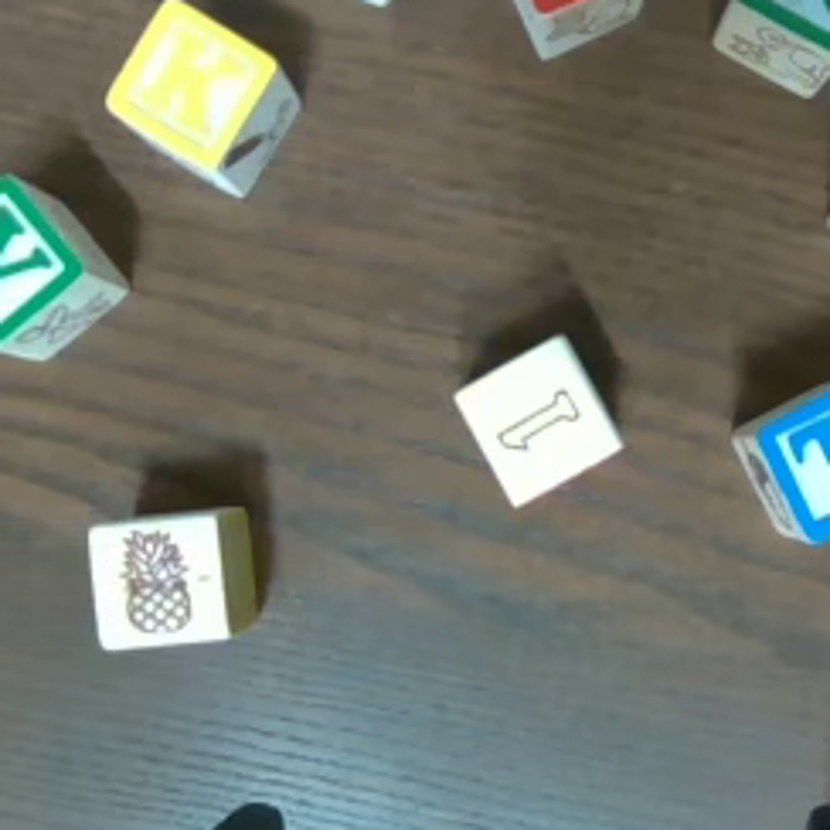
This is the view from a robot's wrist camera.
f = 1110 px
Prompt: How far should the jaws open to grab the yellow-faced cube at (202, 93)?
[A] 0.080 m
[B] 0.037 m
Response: [B]

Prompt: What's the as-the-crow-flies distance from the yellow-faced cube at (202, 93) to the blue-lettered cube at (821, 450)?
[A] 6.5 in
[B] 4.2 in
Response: [A]

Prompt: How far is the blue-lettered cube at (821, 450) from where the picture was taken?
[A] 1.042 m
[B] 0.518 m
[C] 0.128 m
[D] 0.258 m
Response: [D]

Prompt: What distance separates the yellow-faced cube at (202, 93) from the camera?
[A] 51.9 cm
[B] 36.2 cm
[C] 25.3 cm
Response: [C]

